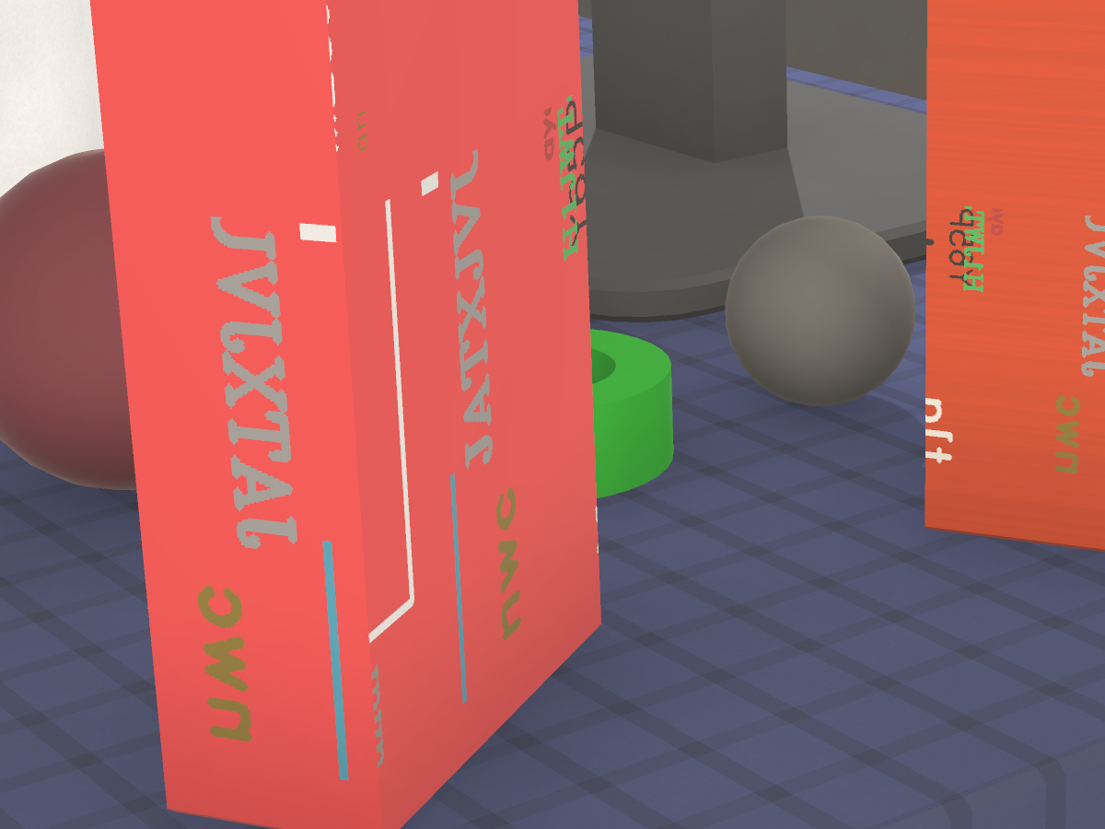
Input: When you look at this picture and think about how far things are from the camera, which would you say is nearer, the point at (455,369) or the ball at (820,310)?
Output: The point at (455,369)
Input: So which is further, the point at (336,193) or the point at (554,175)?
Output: The point at (554,175)
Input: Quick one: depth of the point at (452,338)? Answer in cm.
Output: Around 41.7cm
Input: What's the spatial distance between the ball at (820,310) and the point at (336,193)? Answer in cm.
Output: Around 20.6cm
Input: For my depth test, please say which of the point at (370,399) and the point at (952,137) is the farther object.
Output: The point at (952,137)
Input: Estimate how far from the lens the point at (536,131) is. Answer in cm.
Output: Around 43.9cm
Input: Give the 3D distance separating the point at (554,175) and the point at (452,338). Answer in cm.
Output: Around 4.3cm
